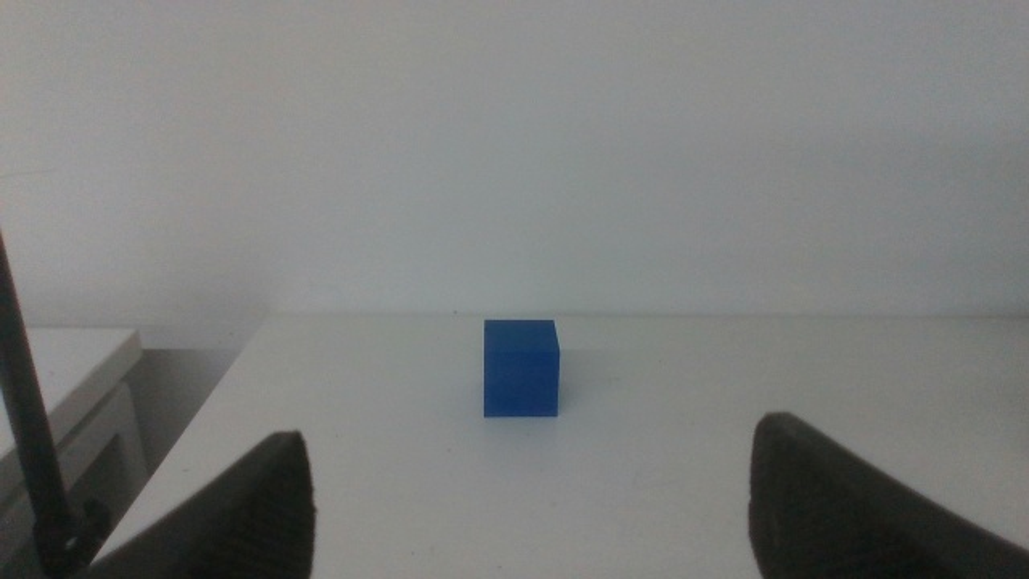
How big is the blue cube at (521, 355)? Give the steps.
Real span ≈ 6.8 cm
Edge pixels: (521, 320), (521, 415)
Span in the image = 415 - 320 = 95 px
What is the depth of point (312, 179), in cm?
60.6
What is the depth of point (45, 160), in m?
0.601
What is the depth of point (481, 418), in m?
0.498
